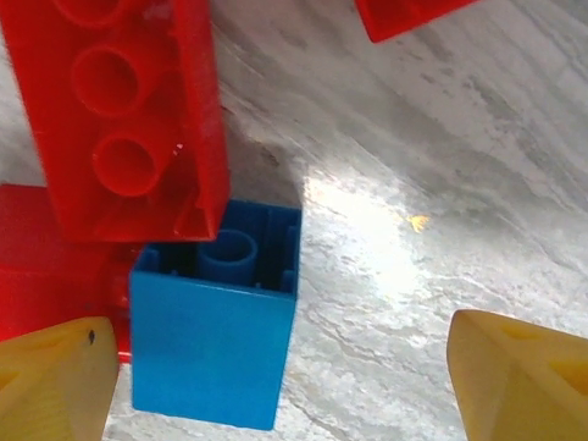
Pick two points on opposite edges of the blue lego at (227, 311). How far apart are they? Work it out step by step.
Physical size ≈ 3.1 cm
Edge pixels: (130, 295), (293, 322)
Size in pixels = √((293 − 130)² + (322 − 295)²) = 165 px
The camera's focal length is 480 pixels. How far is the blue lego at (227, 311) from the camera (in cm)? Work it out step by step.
Depth = focal length × physical size ÷ size in pixels = 480 × 3.1 ÷ 165 = 9.0 cm
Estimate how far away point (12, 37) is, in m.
0.079
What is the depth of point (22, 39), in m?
0.080
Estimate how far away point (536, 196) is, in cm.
10.9
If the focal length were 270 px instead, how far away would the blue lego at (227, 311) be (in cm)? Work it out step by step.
Depth = focal length × physical size ÷ size in pixels = 270 × 3.1 ÷ 165 = 5.1 cm
